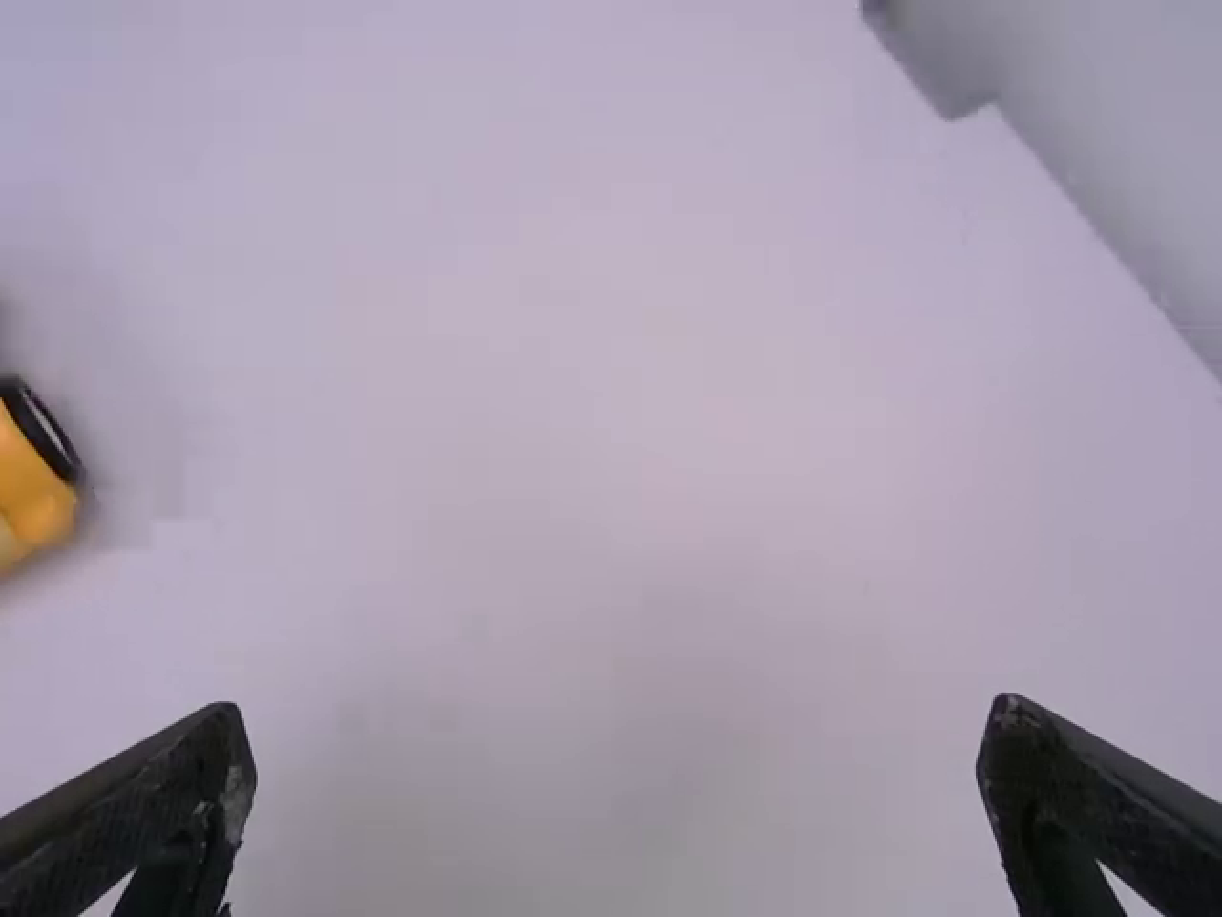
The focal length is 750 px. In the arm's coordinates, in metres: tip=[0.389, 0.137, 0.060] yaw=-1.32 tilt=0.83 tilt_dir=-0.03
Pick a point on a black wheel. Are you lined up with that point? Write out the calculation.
Black wheel: at (39, 425)
Spot straight below the gripper: (504, 737)
Offset right in the image ≈ -0.105 m
Offset up in the image ≈ 0.063 m
Image right, in the arm's axes = (cos(yaw), sin(yaw)) = (cos(-1.32), sin(-1.32)) = (0.248, -0.969)
Image up, in the arm's axes = (-sin(yaw), cos(yaw)) = (0.969, 0.248)
Move = offset right * image right + offset up * image up = -0.105 * (0.248, -0.969) + 0.063 * (0.969, 0.248) = (0.035, 0.117) m
New position = tip + move = (0.389, 0.137) + (0.035, 0.117) = (0.424, 0.254) m
Length of the move = sqrt(0.035^2 + 0.117^2) = 0.122 m
Lined up (within 0.02 m)? 0.122 >= 0.02, so no
